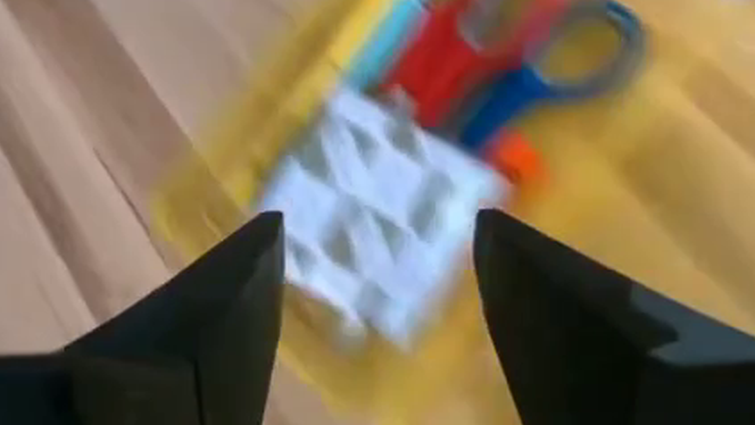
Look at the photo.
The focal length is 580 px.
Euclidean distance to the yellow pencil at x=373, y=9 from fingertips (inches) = 6.5
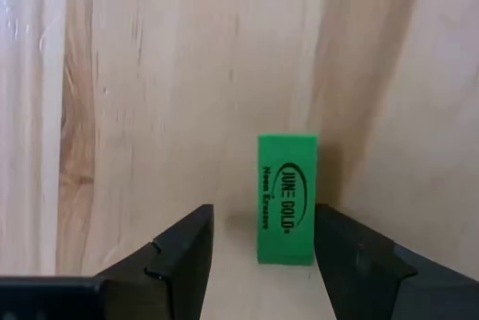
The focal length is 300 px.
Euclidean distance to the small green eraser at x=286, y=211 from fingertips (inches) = 0.7
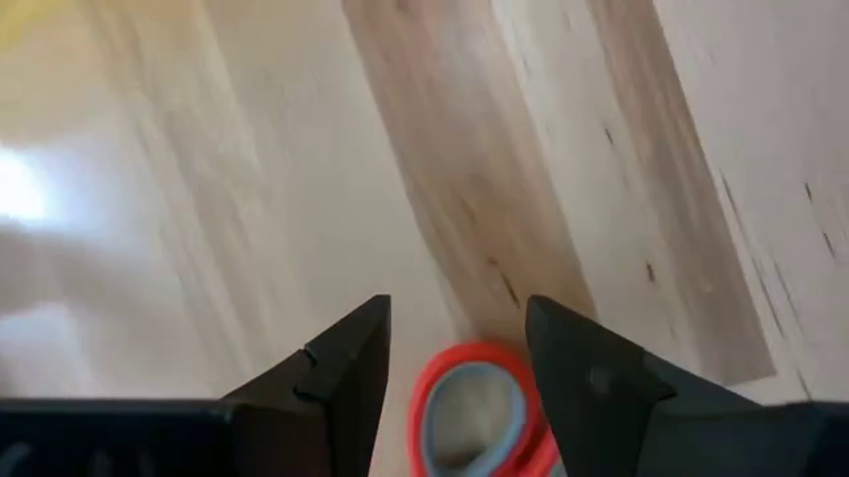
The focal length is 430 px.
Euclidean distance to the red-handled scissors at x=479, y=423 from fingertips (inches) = 2.1
